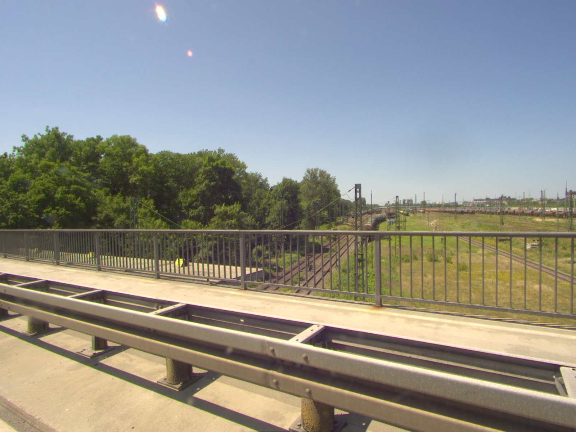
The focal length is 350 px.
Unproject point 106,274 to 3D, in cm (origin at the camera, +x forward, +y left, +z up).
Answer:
(811, 421, -130)

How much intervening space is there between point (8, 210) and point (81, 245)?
1424 inches

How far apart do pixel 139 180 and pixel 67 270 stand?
56464mm

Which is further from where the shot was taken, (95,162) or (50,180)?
(95,162)

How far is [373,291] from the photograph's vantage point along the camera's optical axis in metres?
36.4

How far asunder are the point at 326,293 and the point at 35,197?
34445mm

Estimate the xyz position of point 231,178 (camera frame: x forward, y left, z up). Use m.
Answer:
(72.38, 11.66, 7.40)

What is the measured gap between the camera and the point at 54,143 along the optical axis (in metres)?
59.2

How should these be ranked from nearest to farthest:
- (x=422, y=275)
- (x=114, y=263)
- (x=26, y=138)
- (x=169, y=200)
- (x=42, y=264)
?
1. (x=114, y=263)
2. (x=42, y=264)
3. (x=422, y=275)
4. (x=26, y=138)
5. (x=169, y=200)

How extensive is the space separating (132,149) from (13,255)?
54141 millimetres

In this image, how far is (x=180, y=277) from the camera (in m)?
7.38

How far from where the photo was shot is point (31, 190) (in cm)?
4016

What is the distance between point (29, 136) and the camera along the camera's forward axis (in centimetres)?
5965

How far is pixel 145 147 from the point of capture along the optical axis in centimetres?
6648

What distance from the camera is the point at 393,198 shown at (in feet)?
209

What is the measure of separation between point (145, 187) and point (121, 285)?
63.5m

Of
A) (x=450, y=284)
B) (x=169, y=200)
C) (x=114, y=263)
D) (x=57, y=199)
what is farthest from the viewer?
(x=169, y=200)

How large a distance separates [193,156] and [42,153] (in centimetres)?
2617

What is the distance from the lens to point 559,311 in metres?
31.8

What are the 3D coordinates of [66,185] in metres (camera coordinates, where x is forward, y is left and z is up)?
(46.42, 29.37, 3.88)

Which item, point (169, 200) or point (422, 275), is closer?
point (422, 275)

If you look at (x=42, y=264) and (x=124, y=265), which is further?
(x=42, y=264)

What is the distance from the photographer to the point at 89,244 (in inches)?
347
